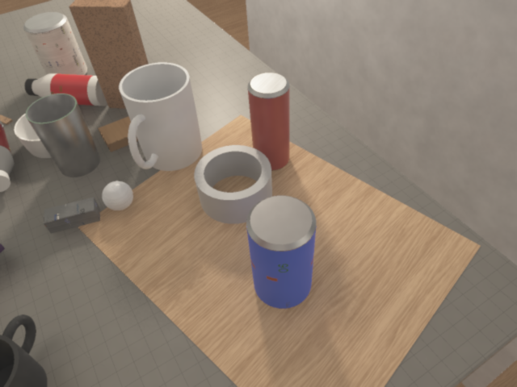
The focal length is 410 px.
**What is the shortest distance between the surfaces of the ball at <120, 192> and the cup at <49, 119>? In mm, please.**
73

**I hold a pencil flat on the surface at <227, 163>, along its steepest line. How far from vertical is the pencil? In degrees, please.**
0

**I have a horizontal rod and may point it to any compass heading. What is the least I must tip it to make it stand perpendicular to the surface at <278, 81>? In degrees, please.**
90

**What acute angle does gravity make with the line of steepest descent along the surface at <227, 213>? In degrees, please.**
0

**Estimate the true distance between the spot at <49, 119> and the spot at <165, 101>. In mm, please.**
199

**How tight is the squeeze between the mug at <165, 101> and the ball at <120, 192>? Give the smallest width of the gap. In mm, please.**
29

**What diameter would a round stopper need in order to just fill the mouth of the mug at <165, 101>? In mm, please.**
86

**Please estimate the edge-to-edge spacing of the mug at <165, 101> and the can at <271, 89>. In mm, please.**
81

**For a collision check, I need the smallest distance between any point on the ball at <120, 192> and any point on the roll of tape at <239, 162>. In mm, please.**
89

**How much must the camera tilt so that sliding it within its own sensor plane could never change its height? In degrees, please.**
42

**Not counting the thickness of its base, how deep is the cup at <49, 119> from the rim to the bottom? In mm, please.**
100

